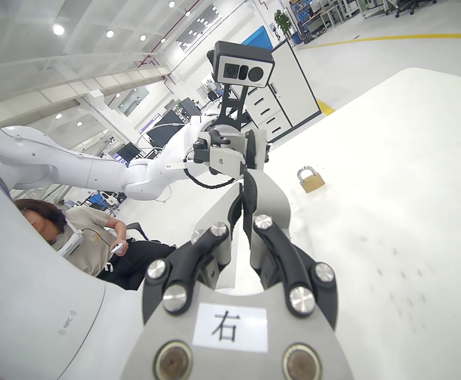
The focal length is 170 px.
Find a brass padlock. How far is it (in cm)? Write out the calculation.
Position in the image: (311, 182)
Opposite edges: (300, 184), (317, 173)
Apparent size = √((317 - 300)² + (184 - 173)²) = 20 px
Physical size ≈ 4.2 cm
Depth = focal length · physical size / apparent size = 170 · 4.2 / 20 = 35.7 cm
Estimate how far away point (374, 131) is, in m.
0.377
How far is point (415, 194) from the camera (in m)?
0.241
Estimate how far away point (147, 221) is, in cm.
356.2
